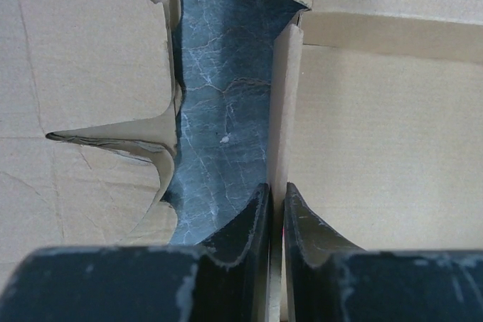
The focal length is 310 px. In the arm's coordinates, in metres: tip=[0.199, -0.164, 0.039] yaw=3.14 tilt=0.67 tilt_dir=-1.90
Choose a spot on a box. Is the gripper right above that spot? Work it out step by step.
Box: pixel (422, 137)
Where the gripper would land: (263, 171)
Gap right in the picture ≈ 0.100 m
Gap up in the picture ≈ 0.016 m
Picture right, in the arm's axes = (cos(yaw), sin(yaw)) = (cos(3.14), sin(3.14)) = (-1.000, 0.002)
Picture up, in the arm's axes = (-sin(yaw), cos(yaw)) = (-0.002, -1.000)
Move = gap right * picture right + gap up * picture up = 0.100 * (-1.000, 0.002) + 0.016 * (-0.002, -1.000) = (-0.100, -0.016) m
New position = tip + move = (0.199, -0.164) + (-0.100, -0.016) = (0.099, -0.180) m
Distance to move = sqrt((-0.100)^2 + (-0.016)^2) = 0.101 m
Lined up (within 0.02 m)? 0.101 >= 0.02, so no
